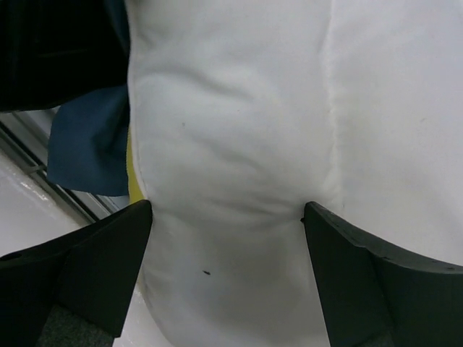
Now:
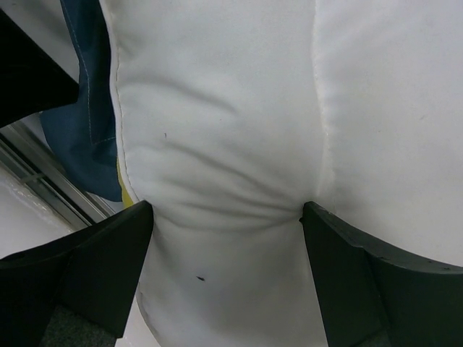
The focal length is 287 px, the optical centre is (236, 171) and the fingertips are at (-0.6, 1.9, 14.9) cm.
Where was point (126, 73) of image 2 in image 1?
[146, 64]
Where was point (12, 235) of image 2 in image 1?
[12, 230]
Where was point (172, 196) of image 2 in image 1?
[183, 189]
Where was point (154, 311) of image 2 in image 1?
[158, 303]
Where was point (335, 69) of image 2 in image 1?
[346, 71]
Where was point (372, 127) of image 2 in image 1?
[376, 128]
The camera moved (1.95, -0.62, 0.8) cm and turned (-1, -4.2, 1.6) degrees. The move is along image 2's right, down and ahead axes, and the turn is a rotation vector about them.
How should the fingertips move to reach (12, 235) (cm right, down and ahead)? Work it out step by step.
Match in image 1: (12, 230)
Lens distortion: small
Corrected for the turn = (12, 230) rotated by (1, 4.2, -1.6) degrees = (46, 228)
Shift in x = 46 - 12 = 34 px
Pixels from centre = 46 - 236 = -190 px
Depth = (focal length * move right - pixels from centre * move ahead) / shift = (287 * 1.95 - (-190) * 0.8) / 34 = (559.65 - (-152)) / 34 = 711.65 / 34 = 20.9 cm
Right of the camera: about -16.5 cm
Down from the camera: about 4.7 cm
Offset = (right, down, depth) - fingertips = (-16.5, 4.7, 20.9) - (-0.6, 1.9, 14.9) = (-15.9, 2.8, 6.0) cm
Is that point where the fingertips would close? no
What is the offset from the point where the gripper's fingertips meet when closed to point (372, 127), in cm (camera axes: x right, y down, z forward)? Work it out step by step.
Match in image 1: (376, 128)
Lens distortion: small
Corrected for the turn = (376, 128) rotated by (1, 4.2, -1.6) degrees = (402, 117)
Shift in x = 402 - 372 = 30 px
Pixels from centre = 402 - 236 = 166 px
Depth = (focal length * move right - pixels from centre * move ahead) / shift = (287 * 1.95 - 166 * 0.8) / 30 = (559.65 - 132.8) / 30 = 426.85 / 30 = 14.2 cm
Right of the camera = (x - centre x) * depth / focal length = (372 - 236) * 14.2 / 287 = 6.7 cm
Down from the camera = (y - centre y) * depth / focal length = (127 - 171) * 14.2 / 287 = -2.2 cm
Offset = (right, down, depth) - fingertips = (6.7, -2.2, 14.2) - (-0.6, 1.9, 14.9) = (7.3, -4.1, -0.7) cm
Is that point where the fingertips would close? no
